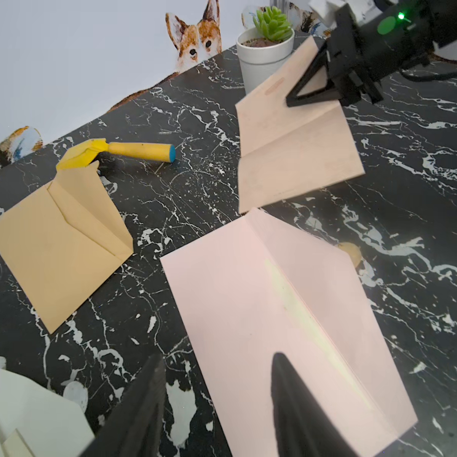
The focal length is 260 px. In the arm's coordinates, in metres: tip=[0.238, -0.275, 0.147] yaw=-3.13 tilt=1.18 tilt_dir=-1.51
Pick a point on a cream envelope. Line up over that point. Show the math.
Cream envelope: at (19, 418)
Spot straight below the gripper: (239, 412)
Error right in the picture: about -0.186 m
Error up in the picture: about -0.001 m
Picture right, in the arm's axes = (cos(yaw), sin(yaw)) = (cos(-3.13), sin(-3.13)) = (-1.000, -0.012)
Picture up, in the arm's axes = (-sin(yaw), cos(yaw)) = (0.012, -1.000)
Move = error right * picture right + error up * picture up = -0.186 * (-1.000, -0.012) + (-0.001) * (0.012, -1.000) = (0.186, 0.003) m
Target = tip + move = (0.238, -0.275) + (0.186, 0.003) = (0.424, -0.272) m
Length of the move = sqrt(0.186^2 + 0.003^2) = 0.186 m
Already lined up (within 0.02 m)? 0.186 >= 0.02, so no
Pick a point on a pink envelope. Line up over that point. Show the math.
Pink envelope: at (256, 301)
Spot straight below the gripper: (239, 412)
Error right in the picture: about 0.020 m
Error up in the picture: about 0.083 m
Picture right, in the arm's axes = (cos(yaw), sin(yaw)) = (cos(-3.13), sin(-3.13)) = (-1.000, -0.012)
Picture up, in the arm's axes = (-sin(yaw), cos(yaw)) = (0.012, -1.000)
Move = error right * picture right + error up * picture up = 0.020 * (-1.000, -0.012) + 0.083 * (0.012, -1.000) = (-0.019, -0.083) m
Target = tip + move = (0.238, -0.275) + (-0.019, -0.083) = (0.219, -0.358) m
Length of the move = sqrt((-0.019)^2 + (-0.083)^2) = 0.085 m
Already lined up (within 0.02 m)? 0.085 >= 0.02, so no
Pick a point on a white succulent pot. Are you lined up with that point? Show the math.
White succulent pot: at (262, 55)
Spot straight below the gripper: (239, 412)
Error right in the picture: about 0.061 m
Error up in the picture: about 0.406 m
Picture right, in the arm's axes = (cos(yaw), sin(yaw)) = (cos(-3.13), sin(-3.13)) = (-1.000, -0.012)
Picture up, in the arm's axes = (-sin(yaw), cos(yaw)) = (0.012, -1.000)
Move = error right * picture right + error up * picture up = 0.061 * (-1.000, -0.012) + 0.406 * (0.012, -1.000) = (-0.056, -0.407) m
Target = tip + move = (0.238, -0.275) + (-0.056, -0.407) = (0.182, -0.682) m
Length of the move = sqrt((-0.056)^2 + (-0.407)^2) = 0.411 m
Lined up (within 0.02 m)? 0.411 >= 0.02, so no
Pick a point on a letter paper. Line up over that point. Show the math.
Letter paper: at (289, 157)
Spot straight below the gripper: (239, 412)
Error right in the picture: about 0.074 m
Error up in the picture: about 0.229 m
Picture right, in the arm's axes = (cos(yaw), sin(yaw)) = (cos(-3.13), sin(-3.13)) = (-1.000, -0.012)
Picture up, in the arm's axes = (-sin(yaw), cos(yaw)) = (0.012, -1.000)
Move = error right * picture right + error up * picture up = 0.074 * (-1.000, -0.012) + 0.229 * (0.012, -1.000) = (-0.071, -0.230) m
Target = tip + move = (0.238, -0.275) + (-0.071, -0.230) = (0.167, -0.505) m
Length of the move = sqrt((-0.071)^2 + (-0.230)^2) = 0.241 m
Already lined up (within 0.02 m)? 0.241 >= 0.02, so no
